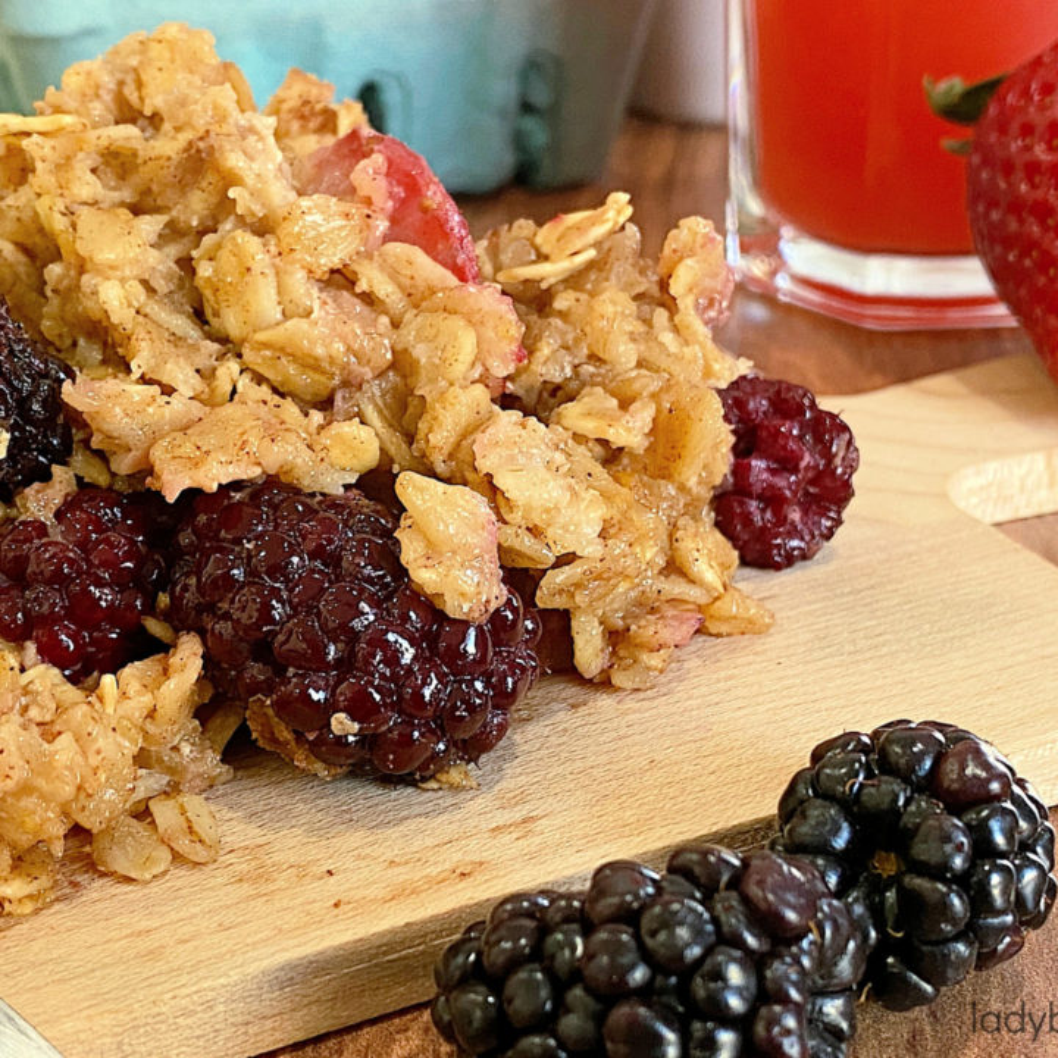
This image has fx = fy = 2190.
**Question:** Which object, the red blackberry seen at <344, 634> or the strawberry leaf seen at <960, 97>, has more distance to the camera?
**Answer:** strawberry leaf

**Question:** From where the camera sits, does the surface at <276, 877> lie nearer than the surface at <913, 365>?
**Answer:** yes

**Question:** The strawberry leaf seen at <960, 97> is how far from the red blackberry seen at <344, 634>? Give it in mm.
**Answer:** 109

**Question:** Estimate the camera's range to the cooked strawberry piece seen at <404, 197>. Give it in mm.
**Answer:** 183

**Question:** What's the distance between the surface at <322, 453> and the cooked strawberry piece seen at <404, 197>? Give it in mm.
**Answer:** 27

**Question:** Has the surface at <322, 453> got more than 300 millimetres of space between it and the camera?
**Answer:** no

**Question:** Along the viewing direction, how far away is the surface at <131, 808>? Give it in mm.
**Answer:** 162

